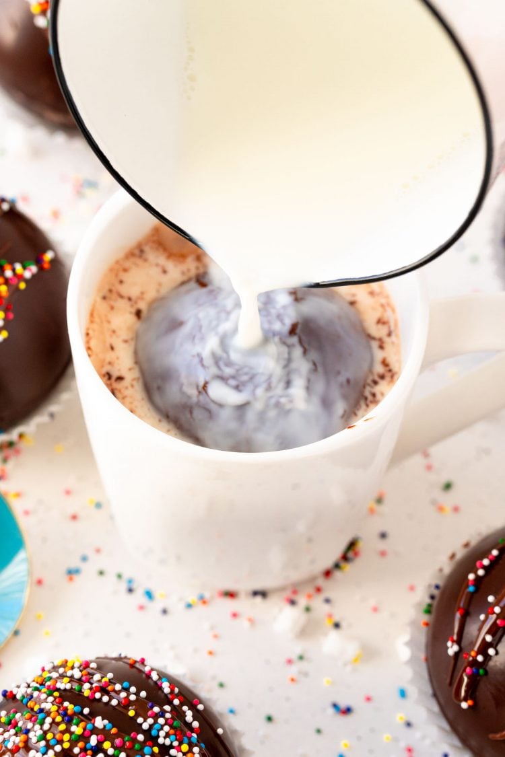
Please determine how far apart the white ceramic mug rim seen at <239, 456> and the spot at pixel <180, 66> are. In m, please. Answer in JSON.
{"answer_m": 0.088}
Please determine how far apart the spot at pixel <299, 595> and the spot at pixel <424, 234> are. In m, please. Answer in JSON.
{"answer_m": 0.150}
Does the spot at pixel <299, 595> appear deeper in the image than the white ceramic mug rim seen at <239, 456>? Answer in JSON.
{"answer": true}
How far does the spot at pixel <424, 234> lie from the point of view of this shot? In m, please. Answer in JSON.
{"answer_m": 0.306}
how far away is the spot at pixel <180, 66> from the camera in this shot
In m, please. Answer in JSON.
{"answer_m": 0.310}
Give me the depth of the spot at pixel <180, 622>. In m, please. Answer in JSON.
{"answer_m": 0.416}
